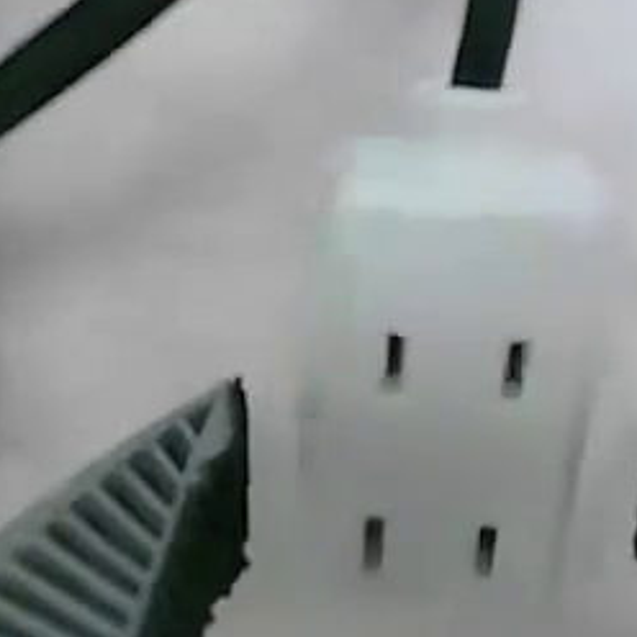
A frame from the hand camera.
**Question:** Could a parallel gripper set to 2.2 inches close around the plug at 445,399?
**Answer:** Yes.

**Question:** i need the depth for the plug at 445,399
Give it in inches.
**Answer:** 4.3 inches.

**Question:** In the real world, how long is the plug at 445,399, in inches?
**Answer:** 2.0 inches.

